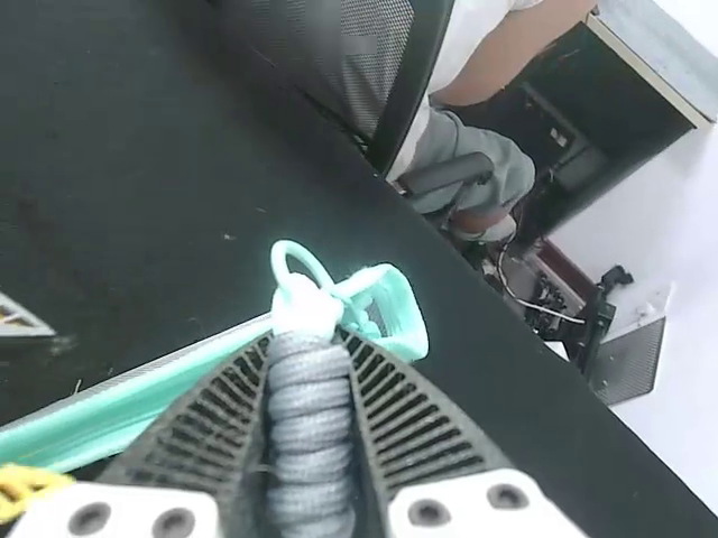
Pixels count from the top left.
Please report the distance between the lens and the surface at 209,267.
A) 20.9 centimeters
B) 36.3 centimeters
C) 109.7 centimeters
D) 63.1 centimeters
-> B
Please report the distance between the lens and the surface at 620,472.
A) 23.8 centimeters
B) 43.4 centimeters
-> B
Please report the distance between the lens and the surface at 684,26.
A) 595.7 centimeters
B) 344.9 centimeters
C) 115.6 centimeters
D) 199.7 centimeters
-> C
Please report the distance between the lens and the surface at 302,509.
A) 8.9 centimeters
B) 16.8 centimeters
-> A
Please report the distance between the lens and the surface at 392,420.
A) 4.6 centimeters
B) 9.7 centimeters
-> B
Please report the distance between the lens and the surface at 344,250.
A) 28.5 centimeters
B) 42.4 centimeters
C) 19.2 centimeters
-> B
